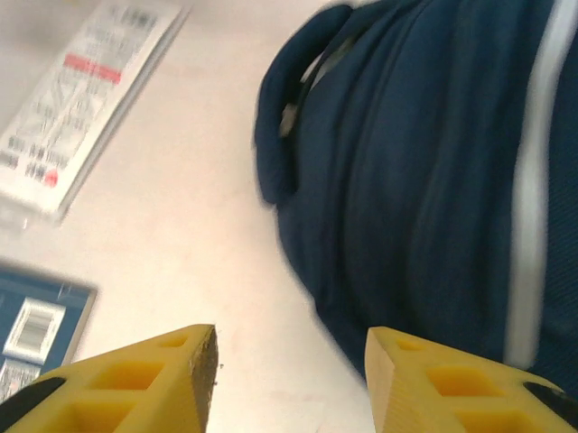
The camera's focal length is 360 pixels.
Input: Which direction and how far sideways to align the fingertips with the blue card at pixel column 36, row 335? Use a full sentence.
Output: The lateral offset of the blue card at pixel column 36, row 335 from the gripper fingertips is 16.8 centimeters left.
Input: If we only count the gripper's forward direction, how far is the blue card at pixel column 36, row 335 from the fingertips? Use a full sentence.
Output: Measured along the approach axis, the fingertips are short of the blue card at pixel column 36, row 335 by 10.2 centimeters.
